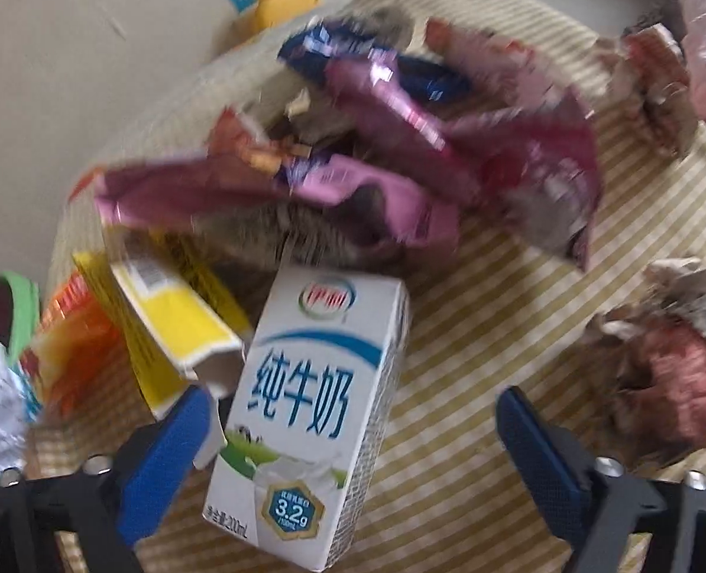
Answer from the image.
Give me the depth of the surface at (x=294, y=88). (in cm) 24.9 cm
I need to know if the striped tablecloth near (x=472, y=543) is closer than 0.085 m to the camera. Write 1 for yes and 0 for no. 0
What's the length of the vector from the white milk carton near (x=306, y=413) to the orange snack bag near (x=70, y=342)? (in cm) 16.5 cm
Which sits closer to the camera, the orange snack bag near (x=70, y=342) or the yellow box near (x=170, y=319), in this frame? the yellow box
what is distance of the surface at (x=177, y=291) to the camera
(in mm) 132 mm
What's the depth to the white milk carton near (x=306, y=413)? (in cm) 11.7 cm
